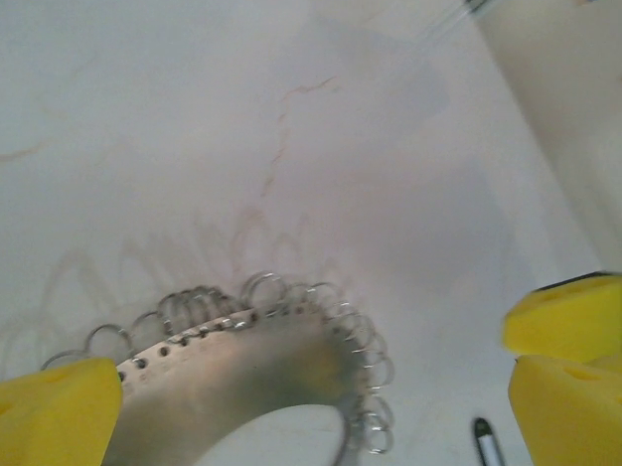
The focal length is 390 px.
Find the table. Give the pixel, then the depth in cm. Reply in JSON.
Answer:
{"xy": [189, 112], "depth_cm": 22.9}

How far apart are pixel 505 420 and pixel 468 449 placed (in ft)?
0.18

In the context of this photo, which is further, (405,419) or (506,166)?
(506,166)

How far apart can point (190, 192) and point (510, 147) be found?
453 millimetres

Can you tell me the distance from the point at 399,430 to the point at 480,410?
86 mm

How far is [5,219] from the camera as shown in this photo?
156 mm

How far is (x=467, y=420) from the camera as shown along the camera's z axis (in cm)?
27.3

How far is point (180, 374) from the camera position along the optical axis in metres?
0.17

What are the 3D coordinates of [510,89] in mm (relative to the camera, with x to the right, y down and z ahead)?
(308, -221, 600)

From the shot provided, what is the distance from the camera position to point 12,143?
0.17 metres

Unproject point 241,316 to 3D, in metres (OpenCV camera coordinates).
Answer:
(-0.036, 0.043, 0.202)

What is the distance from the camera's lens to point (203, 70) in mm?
247

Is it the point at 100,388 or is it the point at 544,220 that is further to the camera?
the point at 544,220

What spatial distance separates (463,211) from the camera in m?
0.38

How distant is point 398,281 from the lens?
284mm

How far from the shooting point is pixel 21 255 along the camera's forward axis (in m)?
0.15

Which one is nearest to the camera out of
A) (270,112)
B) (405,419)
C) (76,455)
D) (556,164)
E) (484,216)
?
(76,455)

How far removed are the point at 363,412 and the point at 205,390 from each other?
96 mm
